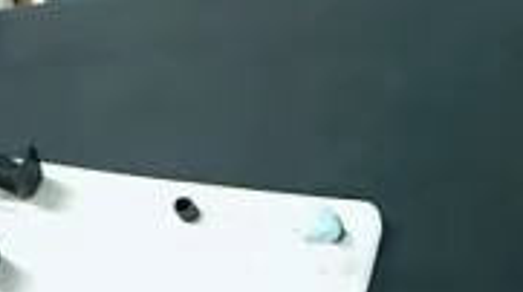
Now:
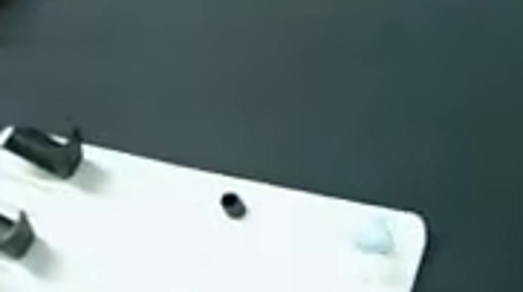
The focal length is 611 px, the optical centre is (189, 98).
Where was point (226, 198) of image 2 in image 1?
[179, 202]
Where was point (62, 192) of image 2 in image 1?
[23, 211]
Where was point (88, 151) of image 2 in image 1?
[47, 170]
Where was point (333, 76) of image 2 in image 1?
[283, 75]
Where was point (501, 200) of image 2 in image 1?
[456, 182]
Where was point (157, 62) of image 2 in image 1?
[113, 77]
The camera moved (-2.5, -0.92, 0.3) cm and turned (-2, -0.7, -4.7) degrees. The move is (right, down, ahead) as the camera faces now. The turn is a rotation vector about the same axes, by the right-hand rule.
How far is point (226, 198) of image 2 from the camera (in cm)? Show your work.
In image 1: (179, 202)
Lens distortion: small
Without the rotation = (179, 202) rotated by (2, 0.7, 4.7) degrees = (179, 179)
Disparity in x = 179 - 226 = -47 px
Pixels from centre = 179 - 189 = -10 px
Depth = (focal length · move right - pixels from centre · move ahead) / disparity = (611 · (-2.5) - (-10) · 0.3) / (-47) = (-1527.5 - (-3)) / (-47) = -1524.5 / (-47) = 32.4 cm
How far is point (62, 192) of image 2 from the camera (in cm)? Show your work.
In image 1: (23, 211)
Lens distortion: too large to triangulate
Depth by eye ≈ 37.5 cm
